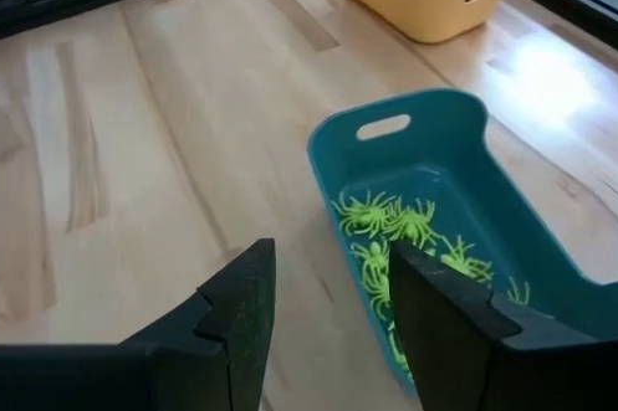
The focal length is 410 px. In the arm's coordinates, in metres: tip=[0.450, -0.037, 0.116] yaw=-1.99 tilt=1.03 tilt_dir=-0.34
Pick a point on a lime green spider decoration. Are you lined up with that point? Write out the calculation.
Lime green spider decoration: pixel (367, 215)
Going straight down, the gripper lands at: (352, 374)
Error right in the picture ≈ 0.015 m
Error up in the picture ≈ 0.086 m
Picture right, in the arm's axes = (cos(yaw), sin(yaw)) = (cos(-1.99), sin(-1.99)) = (-0.407, -0.913)
Picture up, in the arm's axes = (-sin(yaw), cos(yaw)) = (0.913, -0.407)
Move = error right · picture right + error up · picture up = 0.015 · (-0.407, -0.913) + 0.086 · (0.913, -0.407) = (0.072, -0.049) m
Goal = tip + move = (0.450, -0.037) + (0.072, -0.049) = (0.522, -0.086) m
Distance to move = √(0.072² + (-0.049)²) = 0.087 m
Lined up (within 0.02 m)? 0.087 ≥ 0.02, so no
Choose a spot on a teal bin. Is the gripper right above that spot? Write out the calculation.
Teal bin: pixel (427, 163)
Going straight down, the gripper lands at: (352, 374)
Error right in the picture ≈ 0.057 m
Error up in the picture ≈ 0.124 m
Picture right, in the arm's axes = (cos(yaw), sin(yaw)) = (cos(-1.99), sin(-1.99)) = (-0.407, -0.913)
Picture up, in the arm's axes = (-sin(yaw), cos(yaw)) = (0.913, -0.407)
Move = error right · picture right + error up · picture up = 0.057 · (-0.407, -0.913) + 0.124 · (0.913, -0.407) = (0.090, -0.103) m
Goal = tip + move = (0.450, -0.037) + (0.090, -0.103) = (0.540, -0.140) m
Distance to move = √(0.090² + (-0.103)²) = 0.137 m
Lined up (within 0.02 m)? 0.137 ≥ 0.02, so no
